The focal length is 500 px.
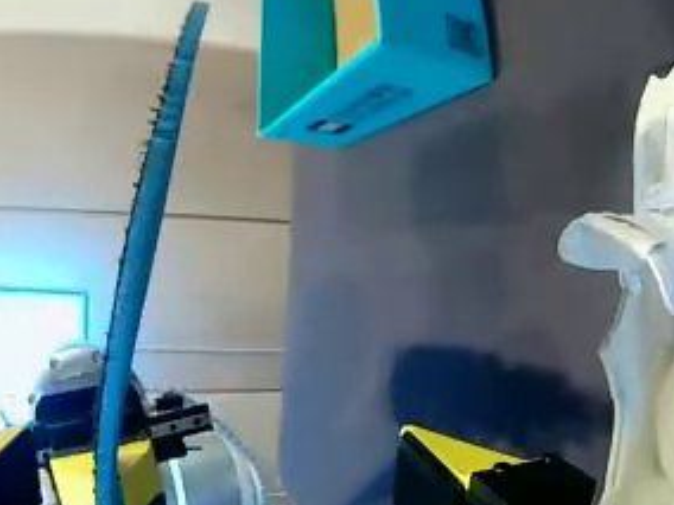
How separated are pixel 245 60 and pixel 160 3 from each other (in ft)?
1.24

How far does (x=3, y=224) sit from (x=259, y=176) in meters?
1.05

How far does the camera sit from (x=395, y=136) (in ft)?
2.17

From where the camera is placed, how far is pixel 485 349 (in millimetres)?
491

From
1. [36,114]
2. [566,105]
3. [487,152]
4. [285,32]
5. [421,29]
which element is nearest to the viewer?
[566,105]

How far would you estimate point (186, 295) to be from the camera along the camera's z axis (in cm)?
191.7

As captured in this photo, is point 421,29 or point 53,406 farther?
point 421,29

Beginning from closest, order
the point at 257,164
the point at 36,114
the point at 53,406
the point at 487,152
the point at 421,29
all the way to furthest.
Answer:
the point at 53,406
the point at 421,29
the point at 487,152
the point at 36,114
the point at 257,164

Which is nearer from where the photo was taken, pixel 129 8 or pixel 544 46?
pixel 544 46

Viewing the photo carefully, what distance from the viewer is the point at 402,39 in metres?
0.43

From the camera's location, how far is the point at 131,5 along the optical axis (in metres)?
1.50

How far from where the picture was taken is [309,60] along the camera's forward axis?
0.79 metres

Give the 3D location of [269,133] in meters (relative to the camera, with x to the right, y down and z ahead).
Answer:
(-0.096, -0.176, 0.723)

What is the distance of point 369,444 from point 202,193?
144.7 cm

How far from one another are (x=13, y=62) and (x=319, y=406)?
1489 millimetres

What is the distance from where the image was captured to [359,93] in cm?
54.4

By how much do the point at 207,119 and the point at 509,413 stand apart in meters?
1.59

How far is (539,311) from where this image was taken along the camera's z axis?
1.405 feet

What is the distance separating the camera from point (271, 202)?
2048 millimetres

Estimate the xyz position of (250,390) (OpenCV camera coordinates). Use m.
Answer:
(-0.352, 0.584, 2.039)

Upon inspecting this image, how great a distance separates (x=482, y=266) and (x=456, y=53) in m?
0.21

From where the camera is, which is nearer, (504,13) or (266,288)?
(504,13)

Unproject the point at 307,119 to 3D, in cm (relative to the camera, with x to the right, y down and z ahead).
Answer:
(-3.5, -17.5, 64.6)
